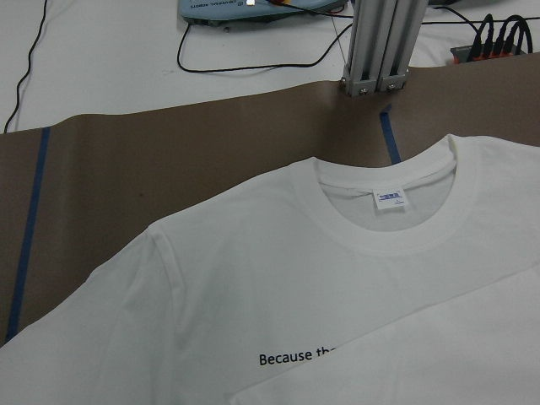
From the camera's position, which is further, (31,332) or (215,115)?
(215,115)

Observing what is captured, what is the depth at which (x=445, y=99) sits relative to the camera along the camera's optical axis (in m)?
0.466

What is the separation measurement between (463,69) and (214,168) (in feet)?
1.076

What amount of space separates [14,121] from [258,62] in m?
0.385

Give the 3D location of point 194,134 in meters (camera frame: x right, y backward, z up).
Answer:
(-0.090, -0.458, 0.078)

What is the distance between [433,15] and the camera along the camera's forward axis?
63.3cm

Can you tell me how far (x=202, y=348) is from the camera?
0.370 meters

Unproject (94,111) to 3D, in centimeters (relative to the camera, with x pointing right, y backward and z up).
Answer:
(-27.0, -59.8, 13.7)

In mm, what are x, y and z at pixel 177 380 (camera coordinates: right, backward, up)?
(-86, -359, -165)

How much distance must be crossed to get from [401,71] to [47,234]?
0.437 m

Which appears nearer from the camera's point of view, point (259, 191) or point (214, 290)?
point (214, 290)

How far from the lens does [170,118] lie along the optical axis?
1.531 feet

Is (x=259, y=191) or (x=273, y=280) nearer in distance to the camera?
(x=273, y=280)

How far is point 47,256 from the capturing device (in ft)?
1.342

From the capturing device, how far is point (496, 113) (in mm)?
456

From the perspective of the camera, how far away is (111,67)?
0.630 m

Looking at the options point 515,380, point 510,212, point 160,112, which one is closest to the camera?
point 515,380

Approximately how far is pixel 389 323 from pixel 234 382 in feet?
0.508

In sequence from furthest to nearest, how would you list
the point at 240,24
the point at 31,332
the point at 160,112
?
the point at 240,24 > the point at 160,112 > the point at 31,332

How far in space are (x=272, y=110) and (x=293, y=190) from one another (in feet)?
0.347

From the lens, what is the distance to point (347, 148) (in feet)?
1.463

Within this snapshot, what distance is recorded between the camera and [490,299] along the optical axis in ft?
1.243

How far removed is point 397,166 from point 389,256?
4.08 inches
